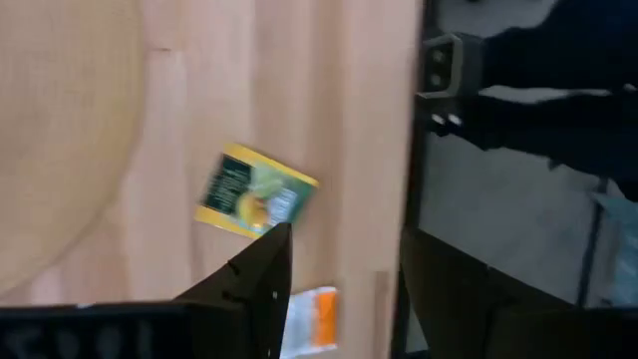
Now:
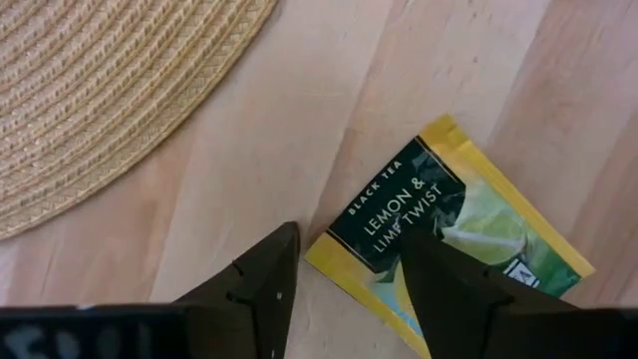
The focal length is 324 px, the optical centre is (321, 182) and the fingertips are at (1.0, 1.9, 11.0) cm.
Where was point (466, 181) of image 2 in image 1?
[249, 165]
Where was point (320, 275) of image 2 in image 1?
[208, 225]
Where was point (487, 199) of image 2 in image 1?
[261, 168]
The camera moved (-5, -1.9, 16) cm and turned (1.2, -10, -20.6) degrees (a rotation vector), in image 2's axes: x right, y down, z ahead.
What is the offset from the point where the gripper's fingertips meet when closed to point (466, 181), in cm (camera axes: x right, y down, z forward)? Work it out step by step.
In image 1: (249, 165)
Lens distortion: small
With the camera's turn undone = (249, 165) rotated by (-1.2, 10, 20.6) degrees = (315, 158)
Shift in x = 315 - 466 = -151 px
Pixels from centre = 315 - 321 = -6 px
Depth = (focal length * move right - pixels from centre * move ahead) / shift = (324 * (-5) - (-6) * 16) / (-151) = (-1620 - (-96)) / (-151) = -1524 / (-151) = 10.1 cm
Right of the camera = (x - centre x) * depth / focal length = (466 - 321) * 10.1 / 324 = 4.5 cm
Down from the camera = (y - centre y) * depth / focal length = (181 - 182) * 10.1 / 324 = 0.0 cm
From the fingertips = (right, down, depth) - fingertips = (4.5, 0.0, 10.1) - (1.0, 1.9, 11.0) = (3.5, -1.9, -0.9) cm
Between the fingers? no
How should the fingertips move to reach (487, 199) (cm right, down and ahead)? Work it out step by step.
In image 1: (261, 168)
Lens distortion: small
With the camera's turn undone = (261, 168) rotated by (-1.2, 10, 20.6) degrees = (324, 165)
Shift in x = 324 - 487 = -163 px
Pixels from centre = 324 - 321 = 3 px
Depth = (focal length * move right - pixels from centre * move ahead) / shift = (324 * (-5) - 3 * 16) / (-163) = (-1620 - 48) / (-163) = -1668 / (-163) = 10.2 cm
Right of the camera = (x - centre x) * depth / focal length = (487 - 321) * 10.2 / 324 = 5.2 cm
Down from the camera = (y - centre y) * depth / focal length = (199 - 182) * 10.2 / 324 = 0.5 cm
From the fingertips = (right, down, depth) - fingertips = (5.2, 0.5, 10.2) - (1.0, 1.9, 11.0) = (4.2, -1.4, -0.8) cm
Between the fingers? maybe
